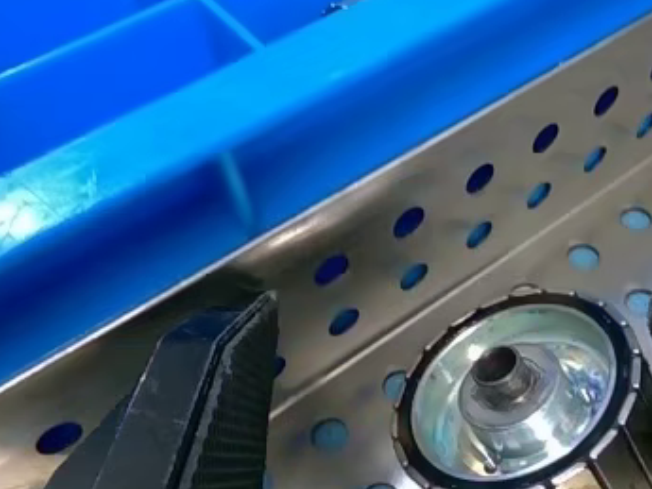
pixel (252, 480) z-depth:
92 millimeters
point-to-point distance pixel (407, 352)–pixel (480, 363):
34 millimeters
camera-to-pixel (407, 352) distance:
130 millimeters
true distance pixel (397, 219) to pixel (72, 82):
65 millimeters
